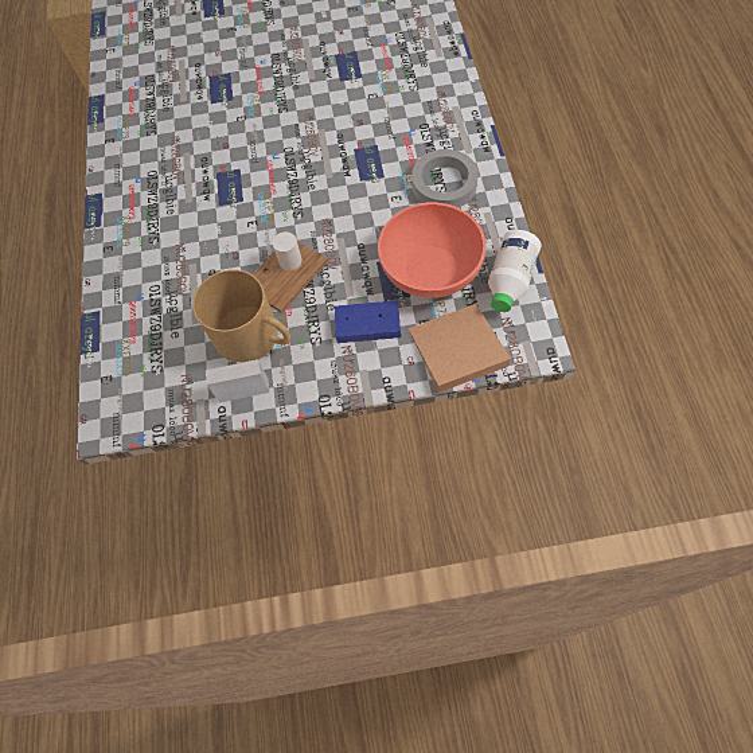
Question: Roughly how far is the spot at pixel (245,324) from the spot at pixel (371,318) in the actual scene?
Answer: 189 mm

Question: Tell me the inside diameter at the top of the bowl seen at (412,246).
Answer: 150 mm

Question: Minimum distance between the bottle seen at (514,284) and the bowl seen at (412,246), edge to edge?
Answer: 17 mm

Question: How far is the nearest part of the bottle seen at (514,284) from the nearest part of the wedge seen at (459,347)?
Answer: 18 mm

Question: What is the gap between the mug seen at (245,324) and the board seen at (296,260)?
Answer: 10 mm

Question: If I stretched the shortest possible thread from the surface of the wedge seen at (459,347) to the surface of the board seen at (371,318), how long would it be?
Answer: 12 mm

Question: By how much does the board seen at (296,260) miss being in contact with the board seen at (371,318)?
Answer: 68 mm

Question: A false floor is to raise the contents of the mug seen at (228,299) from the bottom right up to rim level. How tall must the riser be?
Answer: 95 mm

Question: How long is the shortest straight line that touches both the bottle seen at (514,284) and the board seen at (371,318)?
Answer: 133 mm

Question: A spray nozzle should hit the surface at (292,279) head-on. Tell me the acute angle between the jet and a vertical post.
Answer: 0 deg

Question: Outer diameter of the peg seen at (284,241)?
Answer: 36 mm

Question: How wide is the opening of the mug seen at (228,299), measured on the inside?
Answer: 95 mm

